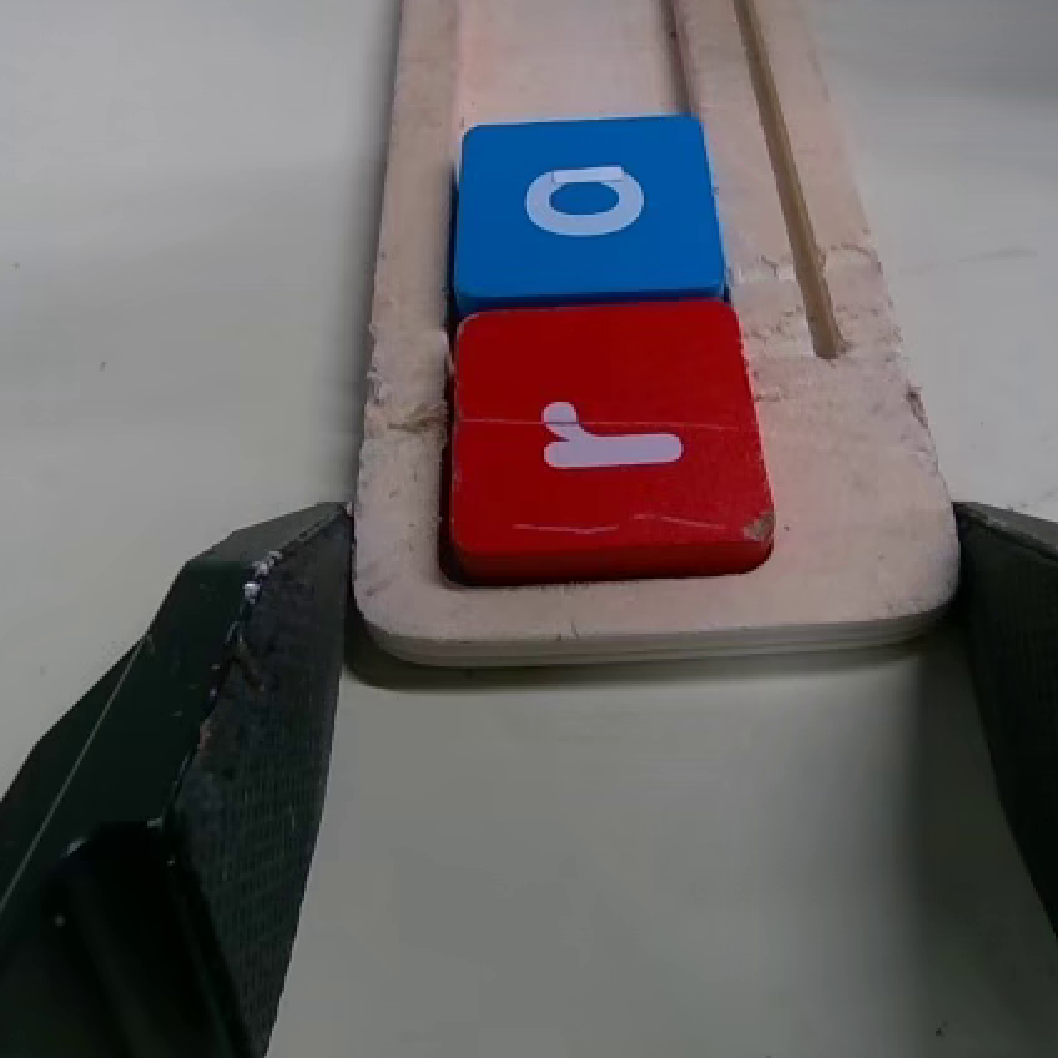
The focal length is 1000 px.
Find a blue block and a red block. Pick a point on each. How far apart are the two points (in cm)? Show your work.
Blue block: at (577, 210), depth ~ 12.2 cm
Red block: at (605, 430), depth ~ 10.4 cm
Difference in the image plane ~ 2.8 cm
Depth difference = 12.2 - 10.4 = 1.8 cm
Distance = sqrt(difference in the image plane**2 + depth difference**2) = sqrt(2.8**2 + 1.8**2) = 3.3 cm
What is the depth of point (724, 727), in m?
0.099
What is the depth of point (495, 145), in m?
0.129
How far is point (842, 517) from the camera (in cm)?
10.3
